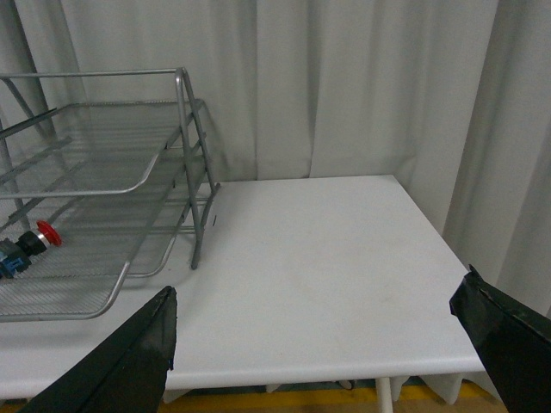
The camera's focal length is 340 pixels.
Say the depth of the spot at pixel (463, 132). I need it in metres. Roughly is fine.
0.64 m or so.

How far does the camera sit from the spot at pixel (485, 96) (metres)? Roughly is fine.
It's 0.66 m away.

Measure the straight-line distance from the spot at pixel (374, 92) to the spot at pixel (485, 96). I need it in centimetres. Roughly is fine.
~21 cm

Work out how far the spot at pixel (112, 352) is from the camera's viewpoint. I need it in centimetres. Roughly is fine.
It's roughly 7 cm from the lens.

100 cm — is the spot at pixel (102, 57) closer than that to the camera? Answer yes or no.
Yes.

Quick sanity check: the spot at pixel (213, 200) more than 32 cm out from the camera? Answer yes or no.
Yes.

